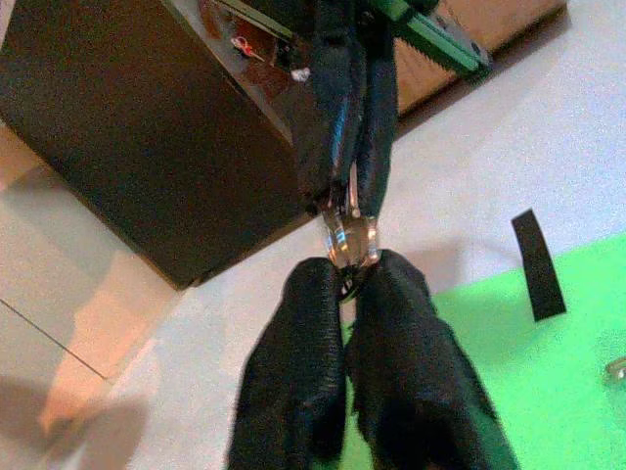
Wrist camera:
Question: I need to know: is pixel (172,297) over 45 cm from the camera?
Answer: Yes.

Question: Report the depth difference of pixel (457,251) with respect to pixel (332,395). Measure in centimetres. Just the number.
Answer: 27.2

Question: Any idea how far pixel (172,297) is from pixel (574,351)? Measure in centimetres. Just the number.
Answer: 83.9

Question: Pixel (129,211) and pixel (332,395): distance? Measure in centimetres. Just the number.
Answer: 87.8

Question: Not the pixel distance, the real one: how far is pixel (457,251) from pixel (332,127)? Measure in centimetres. Just the number.
Answer: 27.0

Question: Where along the depth axis is pixel (129,310), counting from the camera? Measure in centimetres. Just the number.
Answer: 83.0

